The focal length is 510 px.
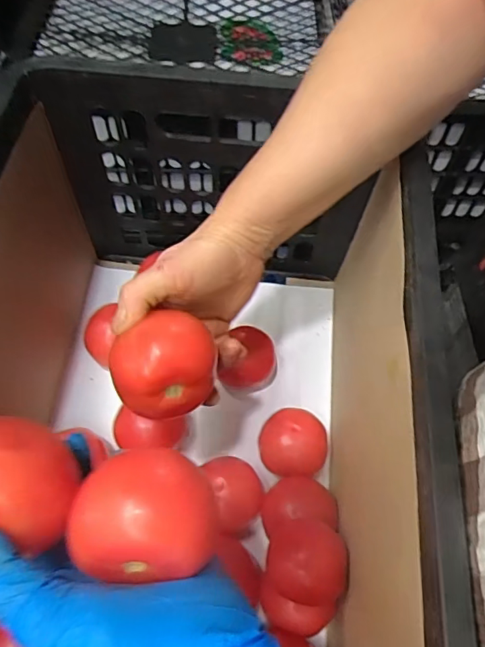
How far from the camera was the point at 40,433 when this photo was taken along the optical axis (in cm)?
25.1

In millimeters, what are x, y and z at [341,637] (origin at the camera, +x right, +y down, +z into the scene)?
(77, 243, 392)

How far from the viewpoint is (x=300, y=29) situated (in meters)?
0.833

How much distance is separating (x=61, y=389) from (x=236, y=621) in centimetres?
44.6

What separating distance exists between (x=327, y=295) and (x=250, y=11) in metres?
0.565

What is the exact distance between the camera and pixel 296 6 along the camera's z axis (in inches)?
34.31

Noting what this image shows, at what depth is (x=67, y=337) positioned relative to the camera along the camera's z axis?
0.598 meters

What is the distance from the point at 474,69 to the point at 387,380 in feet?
0.655

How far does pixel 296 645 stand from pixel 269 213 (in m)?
0.339

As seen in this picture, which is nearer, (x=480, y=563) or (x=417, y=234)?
(x=480, y=563)

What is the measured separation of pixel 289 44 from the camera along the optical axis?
80.6 cm

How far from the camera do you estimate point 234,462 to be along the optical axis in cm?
48.2

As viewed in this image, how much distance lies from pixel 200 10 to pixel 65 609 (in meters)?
0.931

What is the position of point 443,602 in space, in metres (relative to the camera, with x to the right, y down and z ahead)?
(0.094, 0.130, 0.235)

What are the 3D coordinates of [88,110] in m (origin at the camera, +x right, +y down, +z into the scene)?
(-0.137, -0.190, 0.450)

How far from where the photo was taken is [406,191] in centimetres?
36.3

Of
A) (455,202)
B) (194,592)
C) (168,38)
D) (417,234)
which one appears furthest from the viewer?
(455,202)

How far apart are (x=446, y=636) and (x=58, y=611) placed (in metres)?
0.168

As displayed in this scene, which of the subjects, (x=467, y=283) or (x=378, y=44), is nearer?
(x=378, y=44)

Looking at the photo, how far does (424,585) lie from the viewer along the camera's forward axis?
0.252 meters

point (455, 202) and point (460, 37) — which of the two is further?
point (455, 202)

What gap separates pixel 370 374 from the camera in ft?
1.269

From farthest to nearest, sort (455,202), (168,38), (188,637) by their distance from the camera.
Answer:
1. (455,202)
2. (168,38)
3. (188,637)
